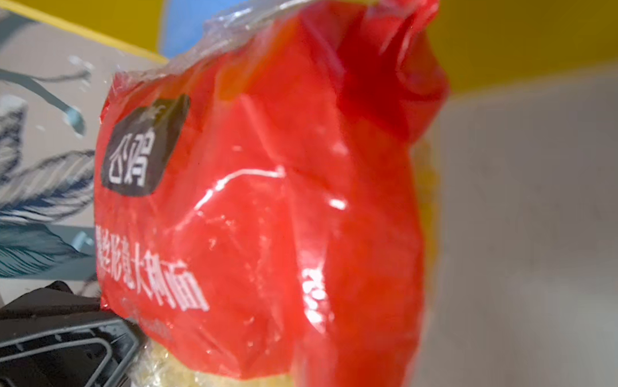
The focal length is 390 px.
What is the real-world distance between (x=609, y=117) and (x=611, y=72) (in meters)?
0.020

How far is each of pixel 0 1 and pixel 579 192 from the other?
0.286 meters

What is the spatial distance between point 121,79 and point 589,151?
20.0cm

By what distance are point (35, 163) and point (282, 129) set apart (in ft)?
2.374

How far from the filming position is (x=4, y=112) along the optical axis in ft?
2.052

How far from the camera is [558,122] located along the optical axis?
0.182 m

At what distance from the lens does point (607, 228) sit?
0.523 feet

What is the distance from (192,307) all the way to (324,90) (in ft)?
0.189

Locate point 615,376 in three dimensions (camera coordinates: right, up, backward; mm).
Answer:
(127, -71, -151)

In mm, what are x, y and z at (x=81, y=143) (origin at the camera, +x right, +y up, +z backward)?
(-379, 80, -682)

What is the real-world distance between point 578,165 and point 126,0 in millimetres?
249

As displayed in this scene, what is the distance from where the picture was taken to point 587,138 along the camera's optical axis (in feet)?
0.560

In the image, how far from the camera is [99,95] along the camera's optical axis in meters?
0.697

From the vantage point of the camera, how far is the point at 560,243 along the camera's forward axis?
17.4 cm

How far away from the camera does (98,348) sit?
0.566 ft

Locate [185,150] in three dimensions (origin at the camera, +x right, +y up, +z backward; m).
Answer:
(-0.026, 0.009, -0.086)

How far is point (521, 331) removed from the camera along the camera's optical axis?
18.3 centimetres

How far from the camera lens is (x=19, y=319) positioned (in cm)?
17.9
